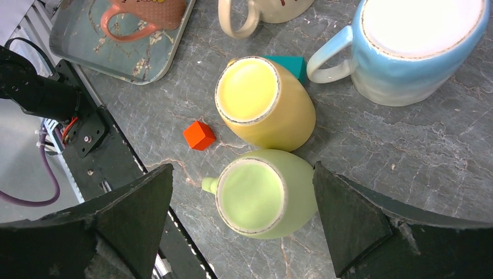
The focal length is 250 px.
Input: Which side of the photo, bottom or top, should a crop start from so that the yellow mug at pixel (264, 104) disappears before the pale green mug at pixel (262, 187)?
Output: top
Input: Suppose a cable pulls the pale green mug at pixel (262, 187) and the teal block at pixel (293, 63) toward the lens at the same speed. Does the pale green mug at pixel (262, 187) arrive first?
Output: yes
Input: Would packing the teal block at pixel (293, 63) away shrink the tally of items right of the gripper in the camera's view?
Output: yes
